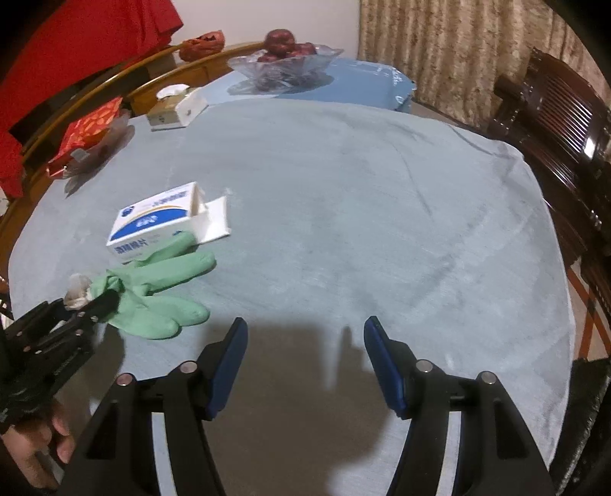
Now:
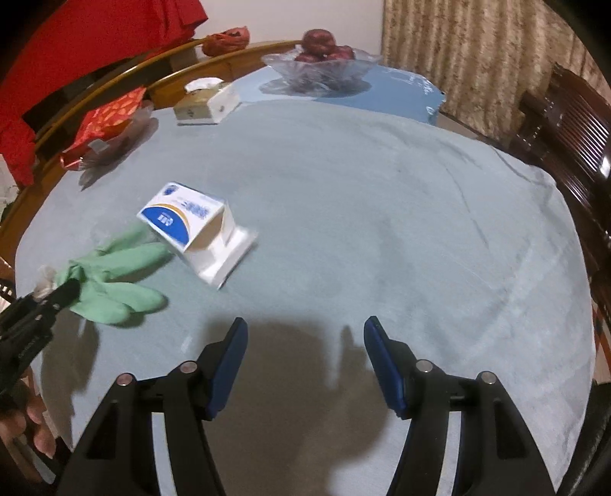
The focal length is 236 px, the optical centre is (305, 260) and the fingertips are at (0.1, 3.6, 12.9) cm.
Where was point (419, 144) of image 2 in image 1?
[365, 127]
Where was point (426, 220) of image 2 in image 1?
[364, 195]
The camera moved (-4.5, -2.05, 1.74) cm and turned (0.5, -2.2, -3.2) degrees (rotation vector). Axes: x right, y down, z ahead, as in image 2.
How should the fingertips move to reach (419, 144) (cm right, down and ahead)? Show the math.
In image 1: (365, 127)
Lens distortion: too large to triangulate
Depth ≈ 25.4 cm
Right of the camera ≈ 14.8 cm
Down from the camera ≈ -15.1 cm
From the fingertips = (right, down, depth) − fingertips = (14.8, -15.1, 25.4) − (0.1, 3.6, 12.9) = (14.7, -18.7, 12.5) cm
Between the fingers? no
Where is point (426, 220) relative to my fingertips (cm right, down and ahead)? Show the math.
In image 1: (364, 195)
Lens distortion: too large to triangulate
Depth ≈ 19.7 cm
Right of the camera ≈ 11.3 cm
Down from the camera ≈ -3.7 cm
From the fingertips = (right, down, depth) − fingertips = (11.3, -3.7, 19.7) − (0.1, 3.6, 12.9) = (11.2, -7.3, 6.8) cm
Between the fingers? no
